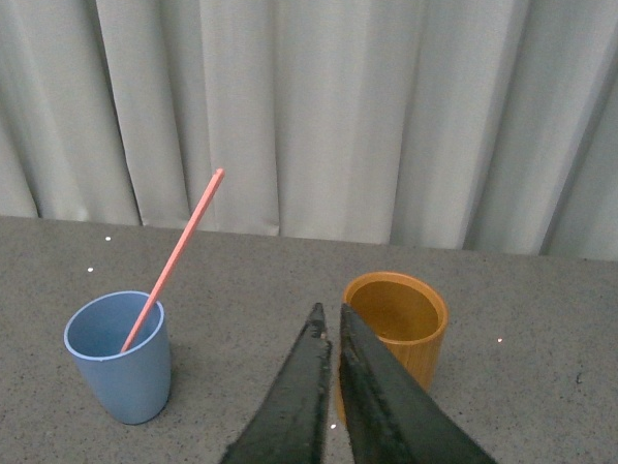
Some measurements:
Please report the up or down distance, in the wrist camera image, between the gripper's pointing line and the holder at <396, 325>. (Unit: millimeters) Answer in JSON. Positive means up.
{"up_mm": -200}

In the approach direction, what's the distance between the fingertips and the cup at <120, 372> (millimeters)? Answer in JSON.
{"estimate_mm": 144}

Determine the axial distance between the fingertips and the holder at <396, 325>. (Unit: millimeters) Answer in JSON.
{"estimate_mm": 201}

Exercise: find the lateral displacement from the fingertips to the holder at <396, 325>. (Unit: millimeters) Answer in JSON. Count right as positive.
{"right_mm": 90}

